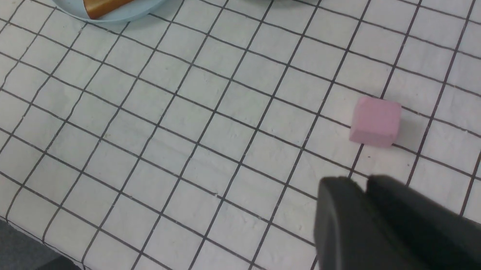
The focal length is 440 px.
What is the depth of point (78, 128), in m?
0.48
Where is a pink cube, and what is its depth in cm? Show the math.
Position in the image: (374, 130)
Endpoints: (371, 145), (380, 99)
Size in the image = √((380 − 371)² + (145 − 99)²) = 47 px
Physical size ≈ 4.4 cm
Depth = focal length × physical size / size in the image = 440 × 4.4 / 47 = 41.2 cm
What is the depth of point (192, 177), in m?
0.44
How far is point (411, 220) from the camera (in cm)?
8.8
